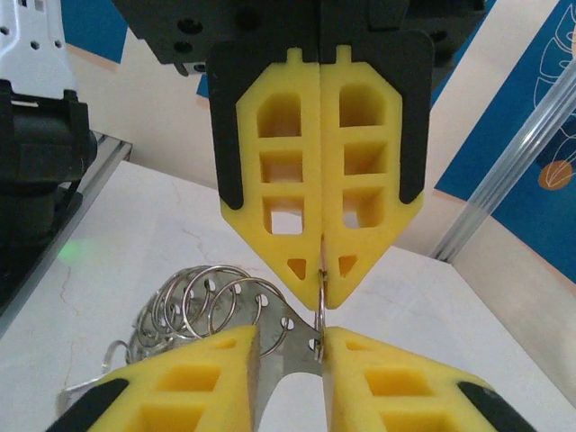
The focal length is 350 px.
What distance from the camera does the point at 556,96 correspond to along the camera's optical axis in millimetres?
676

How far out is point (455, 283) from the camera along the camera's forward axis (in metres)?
0.711

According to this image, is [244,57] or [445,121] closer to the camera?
[244,57]

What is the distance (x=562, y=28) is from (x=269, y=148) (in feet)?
2.621

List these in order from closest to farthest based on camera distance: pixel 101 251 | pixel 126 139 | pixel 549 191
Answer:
pixel 101 251 → pixel 126 139 → pixel 549 191

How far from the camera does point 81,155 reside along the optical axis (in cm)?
29.7

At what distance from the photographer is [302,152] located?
84 mm

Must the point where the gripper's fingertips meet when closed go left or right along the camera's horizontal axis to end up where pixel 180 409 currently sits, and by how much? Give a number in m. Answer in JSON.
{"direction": "left", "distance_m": 0.019}

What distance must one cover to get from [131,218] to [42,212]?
0.129 metres

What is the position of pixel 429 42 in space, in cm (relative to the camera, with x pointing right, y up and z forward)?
(3.2, 3.9, 7.9)

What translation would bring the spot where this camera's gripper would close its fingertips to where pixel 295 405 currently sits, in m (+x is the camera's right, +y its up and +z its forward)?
(0.007, -0.139, 0.226)

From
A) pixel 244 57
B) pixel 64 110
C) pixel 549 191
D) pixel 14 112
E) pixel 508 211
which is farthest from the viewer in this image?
pixel 508 211

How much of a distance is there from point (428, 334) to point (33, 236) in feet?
1.647

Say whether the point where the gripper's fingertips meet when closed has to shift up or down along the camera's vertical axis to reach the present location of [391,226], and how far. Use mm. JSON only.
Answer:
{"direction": "up", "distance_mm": 31}

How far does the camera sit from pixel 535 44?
2.077 feet

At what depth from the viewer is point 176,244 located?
1.453ft

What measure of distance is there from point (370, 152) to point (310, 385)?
31.5cm

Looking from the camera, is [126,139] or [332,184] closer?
[332,184]

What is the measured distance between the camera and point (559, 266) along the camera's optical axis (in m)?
0.613

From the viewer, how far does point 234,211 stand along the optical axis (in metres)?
0.087

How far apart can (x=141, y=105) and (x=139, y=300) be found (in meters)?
0.372

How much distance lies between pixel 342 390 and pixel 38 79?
1.030ft

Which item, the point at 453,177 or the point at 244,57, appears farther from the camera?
the point at 453,177

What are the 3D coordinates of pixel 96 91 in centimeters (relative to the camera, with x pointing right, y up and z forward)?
(-30.6, 20.1, 56.6)

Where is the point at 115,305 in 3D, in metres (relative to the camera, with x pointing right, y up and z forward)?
(-0.159, -0.084, 0.328)

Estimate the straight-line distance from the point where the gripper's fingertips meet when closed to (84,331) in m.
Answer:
0.270

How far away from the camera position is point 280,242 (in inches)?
3.48
